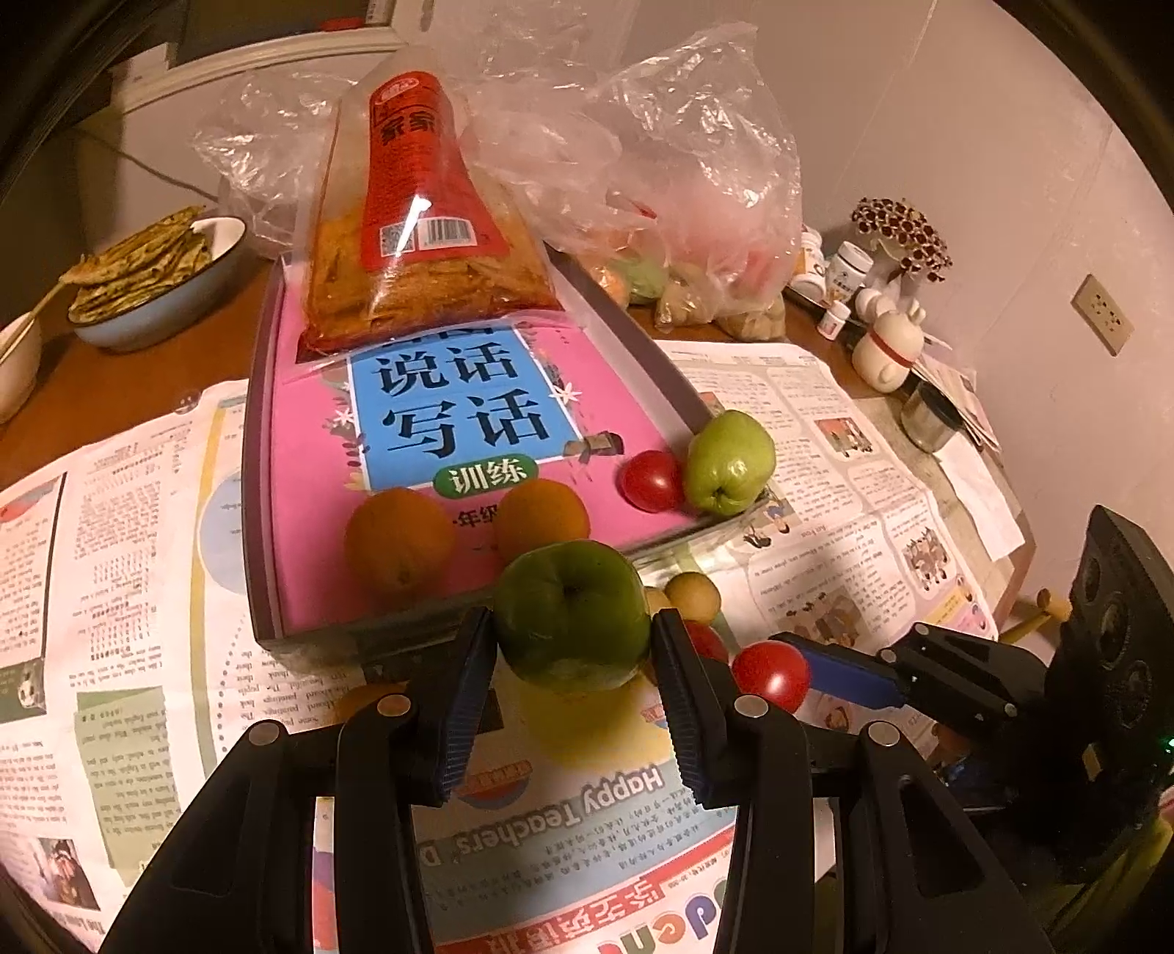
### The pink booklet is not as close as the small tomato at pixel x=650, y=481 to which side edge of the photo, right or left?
right

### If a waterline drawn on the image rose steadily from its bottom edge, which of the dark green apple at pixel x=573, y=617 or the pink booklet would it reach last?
the pink booklet

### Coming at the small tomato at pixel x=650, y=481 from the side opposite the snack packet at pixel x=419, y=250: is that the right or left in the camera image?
right

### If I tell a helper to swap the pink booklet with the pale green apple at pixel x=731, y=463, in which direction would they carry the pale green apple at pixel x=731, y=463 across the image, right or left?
left

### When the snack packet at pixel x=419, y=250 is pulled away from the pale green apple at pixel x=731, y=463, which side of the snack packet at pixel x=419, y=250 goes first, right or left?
left

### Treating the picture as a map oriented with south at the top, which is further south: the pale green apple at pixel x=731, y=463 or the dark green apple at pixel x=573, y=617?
the pale green apple

